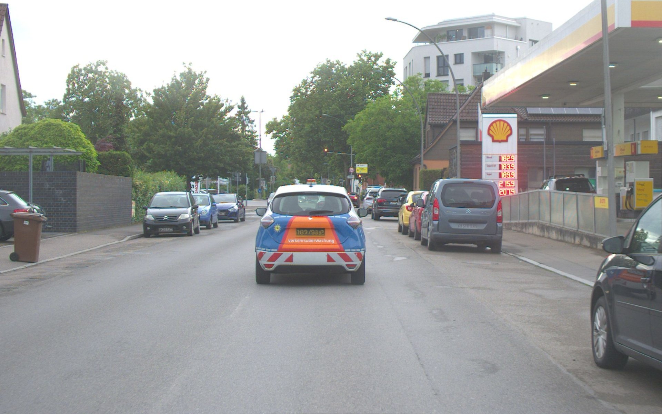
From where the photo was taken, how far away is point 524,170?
5729cm

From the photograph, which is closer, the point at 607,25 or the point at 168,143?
the point at 607,25

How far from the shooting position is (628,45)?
104 feet

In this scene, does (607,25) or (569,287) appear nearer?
(569,287)

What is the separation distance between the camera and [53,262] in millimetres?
26207

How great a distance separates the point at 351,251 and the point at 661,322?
30.2 feet

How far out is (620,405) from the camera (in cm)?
847

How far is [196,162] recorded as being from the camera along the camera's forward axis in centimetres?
7072

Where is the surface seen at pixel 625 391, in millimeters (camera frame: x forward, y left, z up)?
(9225, -2322, -1459)

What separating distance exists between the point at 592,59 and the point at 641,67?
2.73m

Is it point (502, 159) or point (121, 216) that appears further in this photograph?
point (502, 159)

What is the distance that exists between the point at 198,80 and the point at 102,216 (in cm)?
3310

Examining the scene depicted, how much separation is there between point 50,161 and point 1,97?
15310 mm

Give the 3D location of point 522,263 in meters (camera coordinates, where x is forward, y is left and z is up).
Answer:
(24.72, -4.06, -1.27)

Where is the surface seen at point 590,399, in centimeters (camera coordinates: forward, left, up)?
(869, -192, -143)

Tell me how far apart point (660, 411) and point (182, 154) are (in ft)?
206

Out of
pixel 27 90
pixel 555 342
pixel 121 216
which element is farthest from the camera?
pixel 27 90

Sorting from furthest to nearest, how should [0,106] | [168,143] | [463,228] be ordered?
1. [168,143]
2. [0,106]
3. [463,228]

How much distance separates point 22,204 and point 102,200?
9318mm

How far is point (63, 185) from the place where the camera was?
38.5 metres

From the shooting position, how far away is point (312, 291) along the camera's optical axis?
1738cm

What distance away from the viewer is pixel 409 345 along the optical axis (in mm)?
11464

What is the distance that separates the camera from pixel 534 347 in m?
11.5
